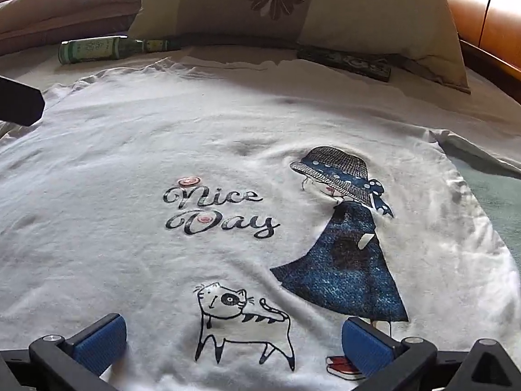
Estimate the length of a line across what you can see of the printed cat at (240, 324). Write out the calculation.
Physical size ≈ 4.2 cm
Edge pixels: (201, 321), (290, 329)
Size in pixels = √((290 − 201)² + (329 − 321)²) = 89 px
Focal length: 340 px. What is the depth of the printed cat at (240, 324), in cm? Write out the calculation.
Distance = focal length × physical size ÷ size in pixels = 340 × 4.2 ÷ 89 = 16.0 cm
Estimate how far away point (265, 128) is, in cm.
29.4
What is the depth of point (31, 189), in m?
0.23
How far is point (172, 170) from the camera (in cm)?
24.3
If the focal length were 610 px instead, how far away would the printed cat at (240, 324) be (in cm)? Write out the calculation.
Distance = focal length × physical size ÷ size in pixels = 610 × 4.2 ÷ 89 = 28.8 cm
